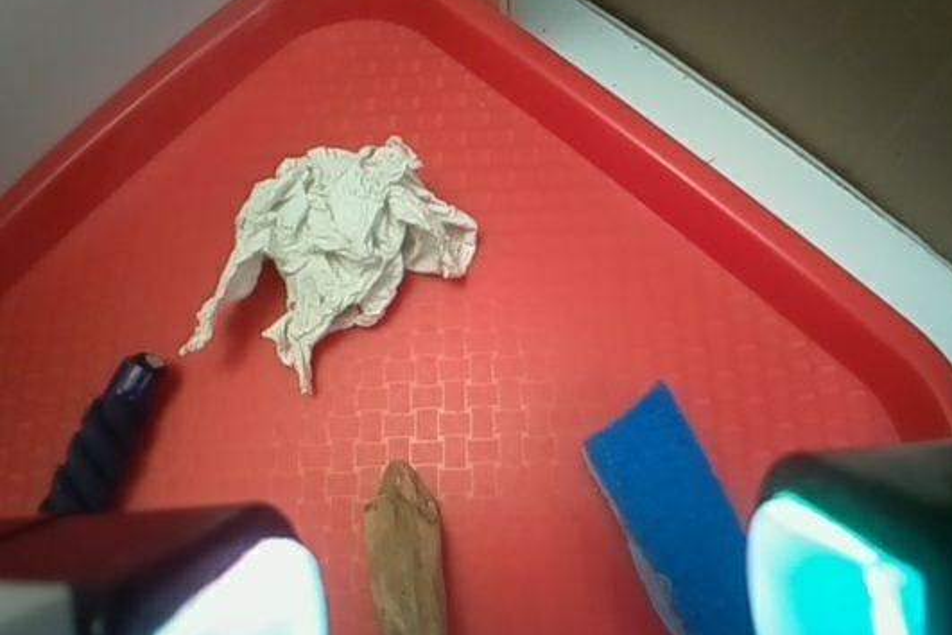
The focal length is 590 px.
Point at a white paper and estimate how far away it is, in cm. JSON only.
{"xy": [345, 221], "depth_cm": 17.1}
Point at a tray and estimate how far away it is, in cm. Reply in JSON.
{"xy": [628, 271], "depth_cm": 19.4}
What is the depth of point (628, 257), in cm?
19.6
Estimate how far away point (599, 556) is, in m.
0.169
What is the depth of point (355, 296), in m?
0.174
